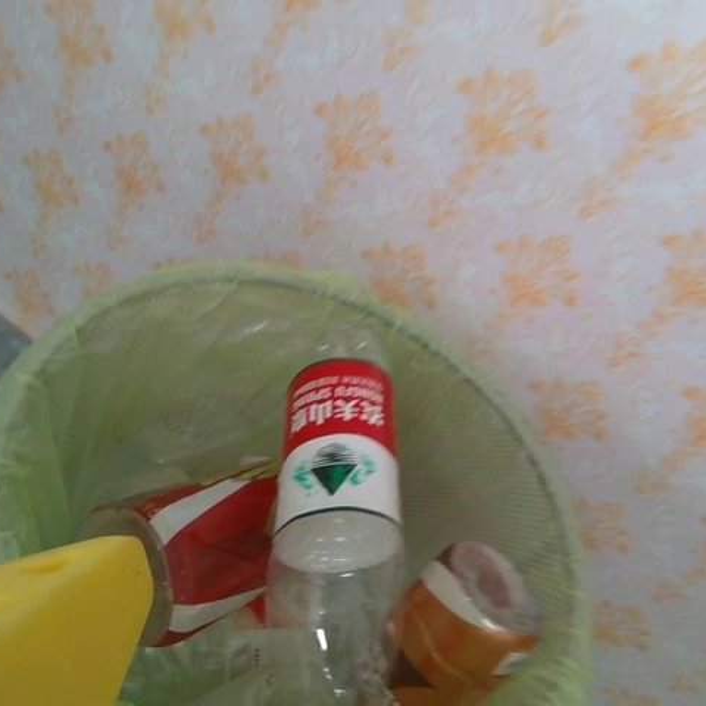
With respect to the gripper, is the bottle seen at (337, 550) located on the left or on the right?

left

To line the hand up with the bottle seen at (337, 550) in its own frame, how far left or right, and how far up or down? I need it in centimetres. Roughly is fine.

left by 4 centimetres, then down by 12 centimetres

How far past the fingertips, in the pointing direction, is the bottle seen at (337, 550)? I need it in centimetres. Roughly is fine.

roughly 12 centimetres

